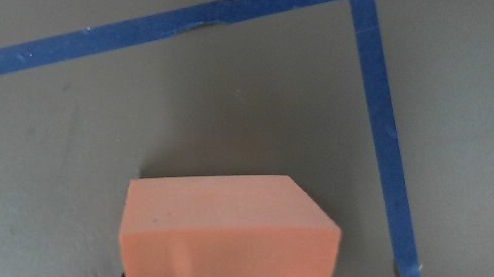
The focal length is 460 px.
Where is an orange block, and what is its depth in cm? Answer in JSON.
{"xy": [230, 256], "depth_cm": 12.8}
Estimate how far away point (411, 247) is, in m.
0.196
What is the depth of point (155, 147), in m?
0.186
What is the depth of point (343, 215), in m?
0.192
